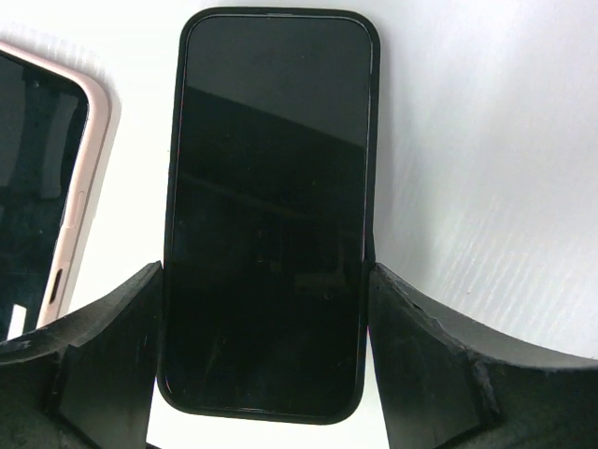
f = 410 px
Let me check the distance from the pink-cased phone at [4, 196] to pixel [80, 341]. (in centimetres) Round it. It's about 14 centimeters.
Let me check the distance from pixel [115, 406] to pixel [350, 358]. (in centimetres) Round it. It's about 8 centimeters.
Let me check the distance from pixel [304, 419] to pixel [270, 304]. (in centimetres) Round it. It's about 4 centimeters.
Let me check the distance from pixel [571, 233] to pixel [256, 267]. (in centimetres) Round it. It's about 13 centimeters.
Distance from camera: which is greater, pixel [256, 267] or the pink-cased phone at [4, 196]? I'd go with the pink-cased phone at [4, 196].
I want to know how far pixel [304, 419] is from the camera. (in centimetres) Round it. Roughly 14 centimeters from the viewpoint.
